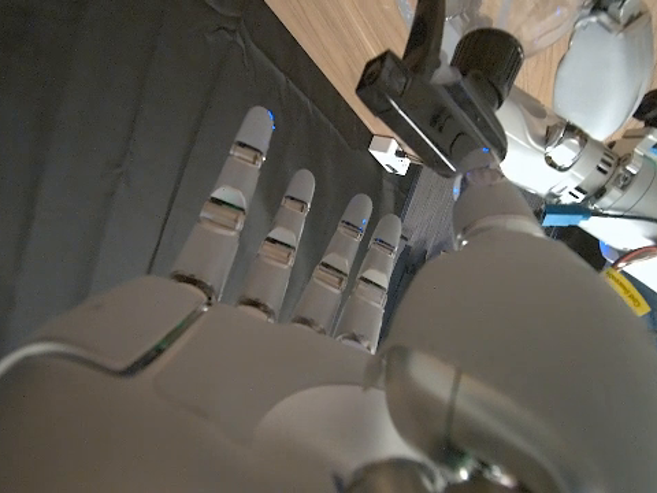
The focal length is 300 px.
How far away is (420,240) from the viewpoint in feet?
6.798

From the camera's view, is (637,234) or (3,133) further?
(3,133)

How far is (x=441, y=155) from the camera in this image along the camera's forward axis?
145 millimetres

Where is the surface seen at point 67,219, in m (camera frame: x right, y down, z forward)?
(-0.390, -0.036, 0.451)

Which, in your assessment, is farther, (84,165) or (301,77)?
(301,77)

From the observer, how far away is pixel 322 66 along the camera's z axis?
2.279 ft

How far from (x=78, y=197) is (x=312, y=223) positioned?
0.486 m

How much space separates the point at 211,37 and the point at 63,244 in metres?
0.386

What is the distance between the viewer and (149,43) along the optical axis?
46.5 centimetres

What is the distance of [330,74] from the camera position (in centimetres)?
71.4

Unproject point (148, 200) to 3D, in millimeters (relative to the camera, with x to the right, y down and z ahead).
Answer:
(-309, -72, 521)

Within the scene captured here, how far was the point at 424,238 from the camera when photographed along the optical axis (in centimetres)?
206.5

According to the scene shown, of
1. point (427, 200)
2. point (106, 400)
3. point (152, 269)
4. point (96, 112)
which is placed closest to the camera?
point (106, 400)

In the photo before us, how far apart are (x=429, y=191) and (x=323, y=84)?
140.2cm

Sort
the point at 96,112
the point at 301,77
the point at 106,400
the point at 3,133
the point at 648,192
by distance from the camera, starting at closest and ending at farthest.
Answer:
the point at 106,400 → the point at 648,192 → the point at 3,133 → the point at 96,112 → the point at 301,77

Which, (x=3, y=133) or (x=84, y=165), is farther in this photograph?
(x=84, y=165)

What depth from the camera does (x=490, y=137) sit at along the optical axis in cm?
14.6

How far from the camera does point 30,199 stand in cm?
41.8

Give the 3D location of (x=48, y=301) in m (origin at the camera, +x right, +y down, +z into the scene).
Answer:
(-0.431, 0.080, 0.460)

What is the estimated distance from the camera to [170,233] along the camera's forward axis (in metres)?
0.561

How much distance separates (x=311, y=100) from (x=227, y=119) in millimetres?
213

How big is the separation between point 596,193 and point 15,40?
61.8 centimetres

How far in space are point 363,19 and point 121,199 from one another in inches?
18.94
